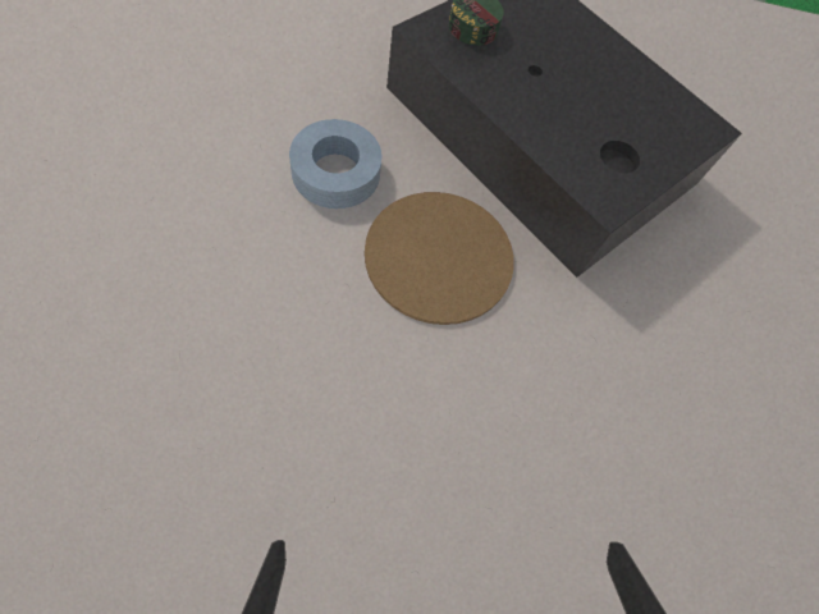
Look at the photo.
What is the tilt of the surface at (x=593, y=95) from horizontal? About 0°.
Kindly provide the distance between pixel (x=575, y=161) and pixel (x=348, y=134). About 0.152 m.
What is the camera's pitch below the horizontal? About 64°.
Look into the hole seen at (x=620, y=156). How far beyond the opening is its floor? About 0.009 m.
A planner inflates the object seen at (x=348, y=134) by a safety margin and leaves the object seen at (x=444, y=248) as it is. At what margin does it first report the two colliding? About 0.015 m.
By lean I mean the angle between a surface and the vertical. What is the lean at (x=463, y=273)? About 90°.
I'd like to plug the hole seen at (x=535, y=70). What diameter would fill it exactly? About 0.010 m.
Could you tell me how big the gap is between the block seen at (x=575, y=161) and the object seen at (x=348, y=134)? About 0.049 m.
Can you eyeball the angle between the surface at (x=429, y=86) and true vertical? About 0°.
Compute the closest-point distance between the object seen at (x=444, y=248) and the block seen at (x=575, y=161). About 0.015 m.
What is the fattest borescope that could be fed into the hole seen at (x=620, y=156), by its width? About 0.026 m.
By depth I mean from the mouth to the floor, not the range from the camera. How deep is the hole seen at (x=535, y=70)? About 0.005 m.
